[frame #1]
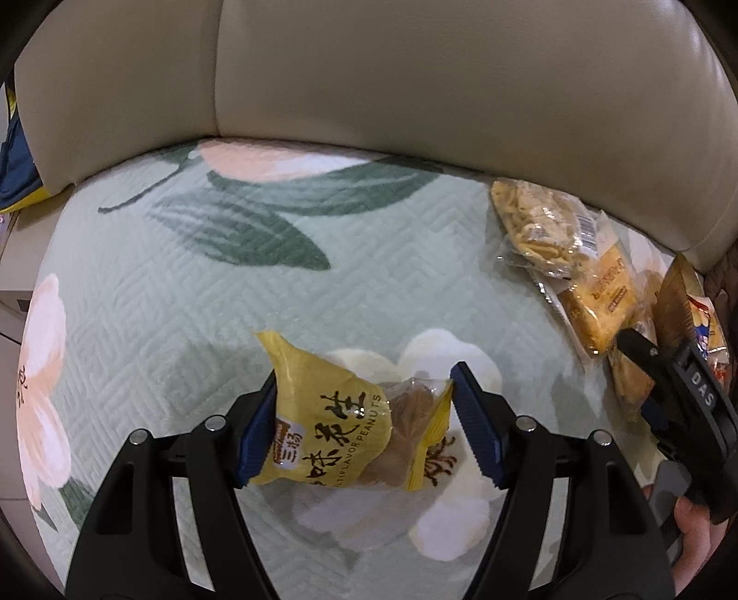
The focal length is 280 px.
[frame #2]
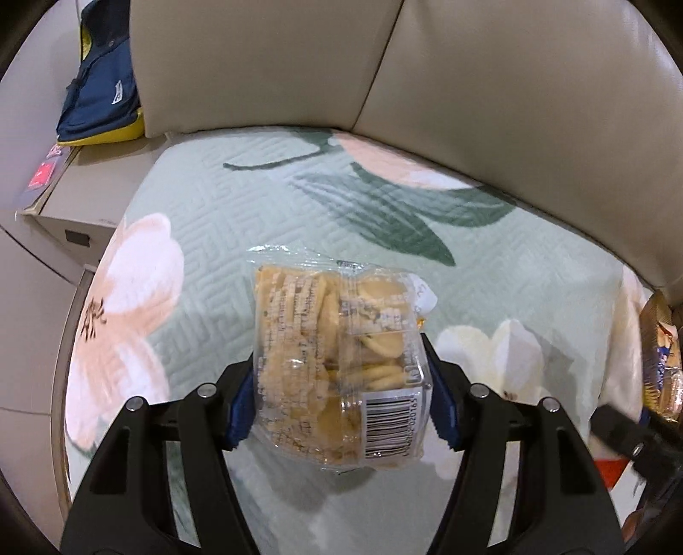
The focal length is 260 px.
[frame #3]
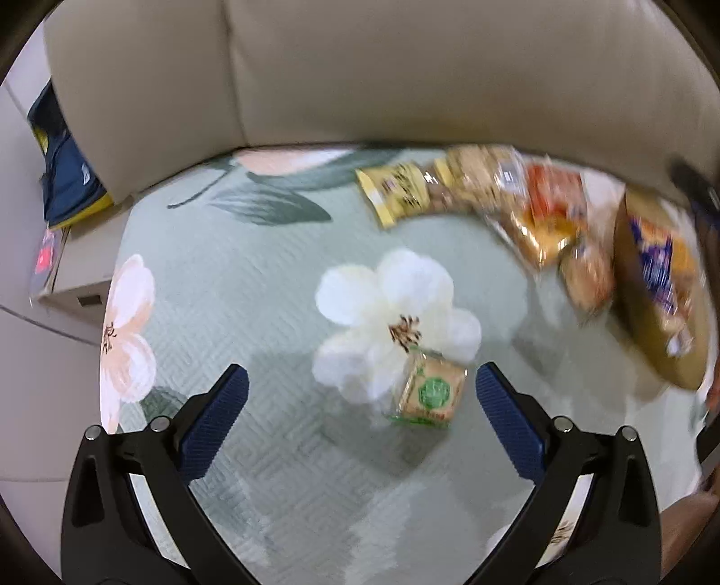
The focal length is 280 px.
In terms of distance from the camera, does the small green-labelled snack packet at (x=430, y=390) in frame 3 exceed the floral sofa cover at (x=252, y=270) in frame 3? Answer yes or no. no
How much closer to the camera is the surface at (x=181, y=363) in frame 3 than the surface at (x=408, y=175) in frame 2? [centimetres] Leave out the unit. 4.1
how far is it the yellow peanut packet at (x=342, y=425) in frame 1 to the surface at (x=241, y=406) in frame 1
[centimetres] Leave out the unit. 3.6
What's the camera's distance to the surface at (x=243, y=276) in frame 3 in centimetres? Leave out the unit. 21.6
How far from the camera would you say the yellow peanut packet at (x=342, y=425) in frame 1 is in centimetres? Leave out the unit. 9.4
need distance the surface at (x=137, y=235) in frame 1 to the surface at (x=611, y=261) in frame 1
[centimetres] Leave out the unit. 39.7
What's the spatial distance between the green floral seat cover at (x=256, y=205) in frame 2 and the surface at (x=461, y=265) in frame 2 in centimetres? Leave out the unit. 17.2
